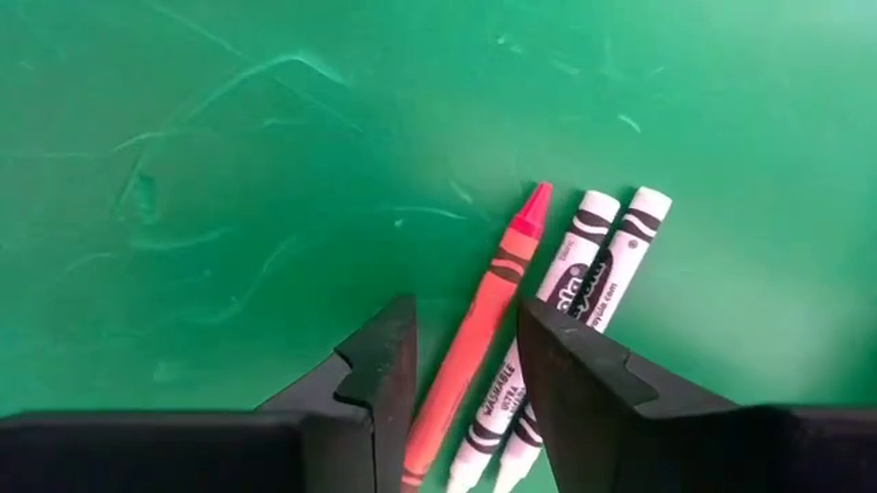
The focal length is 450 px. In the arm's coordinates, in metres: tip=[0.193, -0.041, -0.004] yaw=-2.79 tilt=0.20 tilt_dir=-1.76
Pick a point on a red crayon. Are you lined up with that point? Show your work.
Red crayon: pixel (480, 329)
Where the gripper would land: (476, 315)
Error right in the image ~ 0.001 m
Error up in the image ~ -0.004 m
Image right, in the arm's axes = (cos(yaw), sin(yaw)) = (cos(-2.79), sin(-2.79)) = (-0.939, -0.344)
Image up, in the arm's axes = (-sin(yaw), cos(yaw)) = (0.344, -0.939)
Move = error right * image right + error up * image up = 0.001 * (-0.939, -0.344) + (-0.004) * (0.344, -0.939) = (-0.002, 0.003) m
Goal = tip + move = (0.193, -0.041) + (-0.002, 0.003) = (0.191, -0.038) m
Length of the move = sqrt((-0.002)**2 + 0.003**2) = 0.004 m
Lined up (within 0.02 m)? 0.004 < 0.02, so yes
